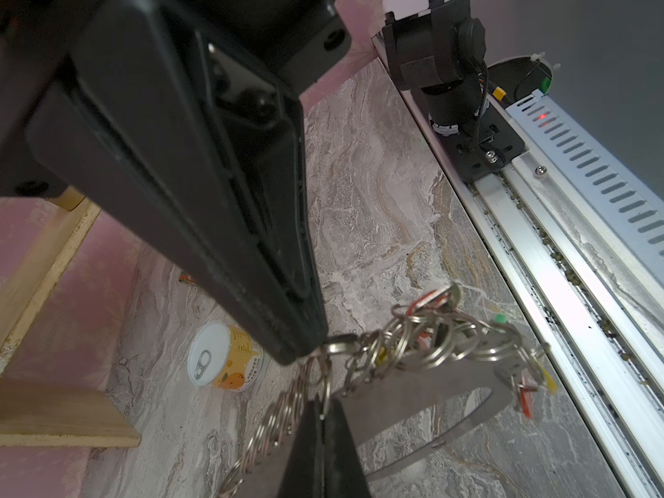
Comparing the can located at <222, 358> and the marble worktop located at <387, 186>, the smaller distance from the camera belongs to the can.
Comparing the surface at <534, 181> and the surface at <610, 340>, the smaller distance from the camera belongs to the surface at <610, 340>.
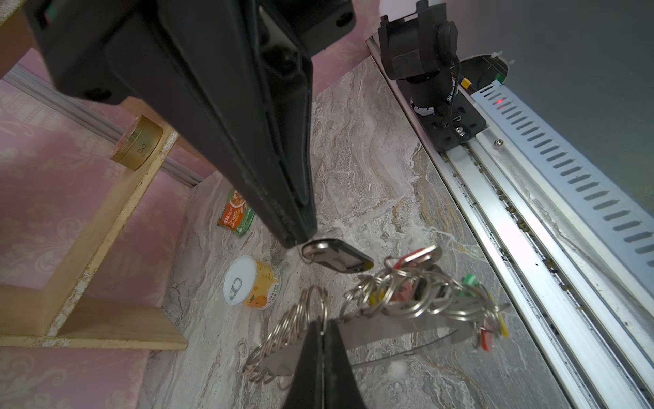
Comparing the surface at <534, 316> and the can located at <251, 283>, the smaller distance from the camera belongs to the surface at <534, 316>.
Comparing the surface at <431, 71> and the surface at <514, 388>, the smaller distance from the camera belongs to the surface at <514, 388>.
